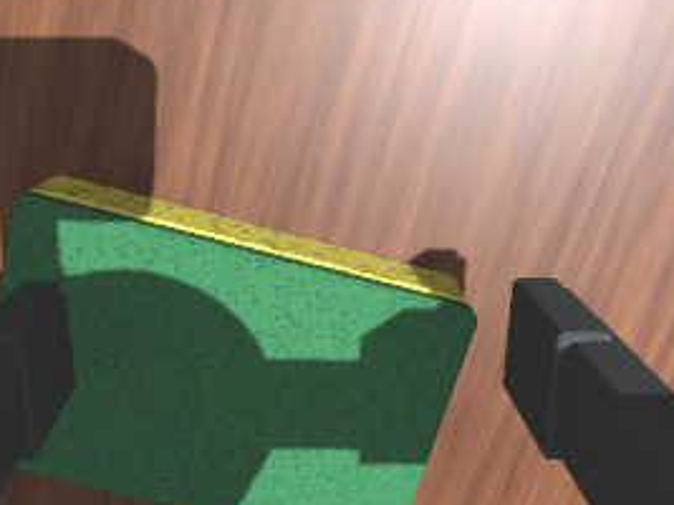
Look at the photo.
Estimate the camera's range to the sponge @ [241, 364]. Reply in plain English. -> Estimated at 6.7 inches.
Estimate the camera's range to the surface at [92, 412]. Reply in plain English. -> Maybe 6.8 inches.
What's the depth to the surface at [465, 178]? Reply in plain English. -> Approximately 7.3 inches.
How far are the surface at [465, 178] and the sponge @ [241, 364] from each other? Reply in plain English. -> About 2.9 inches apart.
Compute the depth of the surface at [76, 87] in camera coordinates. Reply in plain English. -> Close to 6.9 inches.
If you measured straight from the surface at [382, 13] to the surface at [76, 87] with a ruler, what would you get? Reply in plain English. -> Roughly 3.1 inches in a straight line.
What distance separates the surface at [435, 157] from the camera? Reply in plain English. -> Close to 7.3 inches.
